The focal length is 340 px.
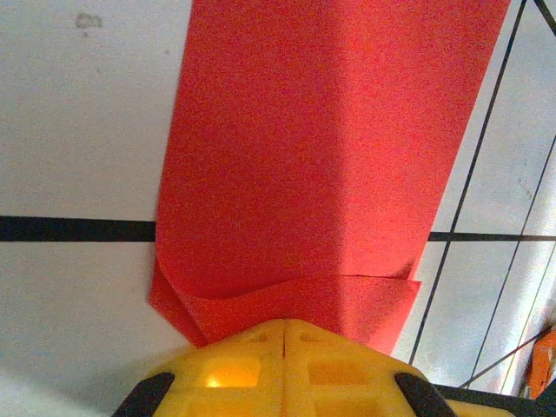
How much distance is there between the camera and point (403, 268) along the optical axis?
0.123 metres

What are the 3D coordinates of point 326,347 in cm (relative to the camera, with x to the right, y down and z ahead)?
(1.1, 2.9, 7.3)

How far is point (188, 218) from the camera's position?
67 millimetres

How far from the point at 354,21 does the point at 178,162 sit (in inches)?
2.07

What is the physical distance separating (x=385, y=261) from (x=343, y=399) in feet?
0.209

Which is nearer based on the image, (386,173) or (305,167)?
(305,167)

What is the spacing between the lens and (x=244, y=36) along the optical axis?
6.4 centimetres

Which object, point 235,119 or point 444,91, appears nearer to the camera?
point 235,119

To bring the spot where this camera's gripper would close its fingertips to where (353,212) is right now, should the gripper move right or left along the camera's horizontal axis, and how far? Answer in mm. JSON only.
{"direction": "right", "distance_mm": 20}

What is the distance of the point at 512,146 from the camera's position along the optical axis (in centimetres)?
16.1

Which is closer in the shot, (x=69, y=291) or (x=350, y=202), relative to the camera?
(x=69, y=291)

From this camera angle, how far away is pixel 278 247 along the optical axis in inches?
3.28

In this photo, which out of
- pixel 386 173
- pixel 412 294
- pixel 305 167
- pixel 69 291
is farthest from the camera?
pixel 412 294

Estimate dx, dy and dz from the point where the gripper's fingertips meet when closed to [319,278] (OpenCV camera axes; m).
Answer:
(0.010, -0.015, 0.002)

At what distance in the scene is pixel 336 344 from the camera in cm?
7.5

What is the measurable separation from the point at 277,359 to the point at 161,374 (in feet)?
0.073

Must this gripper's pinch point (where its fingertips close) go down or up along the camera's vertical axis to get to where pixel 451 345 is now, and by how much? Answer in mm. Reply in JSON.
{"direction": "down", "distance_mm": 39}

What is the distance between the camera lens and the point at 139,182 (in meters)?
0.060

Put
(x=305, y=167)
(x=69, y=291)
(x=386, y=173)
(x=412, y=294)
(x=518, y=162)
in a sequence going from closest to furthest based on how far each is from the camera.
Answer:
1. (x=69, y=291)
2. (x=305, y=167)
3. (x=386, y=173)
4. (x=412, y=294)
5. (x=518, y=162)

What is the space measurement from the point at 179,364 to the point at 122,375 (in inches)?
0.47

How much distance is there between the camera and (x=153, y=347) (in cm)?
7.0

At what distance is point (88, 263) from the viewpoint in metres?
0.058

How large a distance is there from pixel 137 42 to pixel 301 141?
39mm

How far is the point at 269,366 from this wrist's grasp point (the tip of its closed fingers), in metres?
0.028

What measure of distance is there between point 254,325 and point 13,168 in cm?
6.0

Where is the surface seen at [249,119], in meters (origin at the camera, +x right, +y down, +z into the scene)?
(-0.005, -0.018, 0.070)

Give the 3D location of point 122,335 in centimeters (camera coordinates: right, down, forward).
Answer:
(-3.0, 2.4, 6.5)
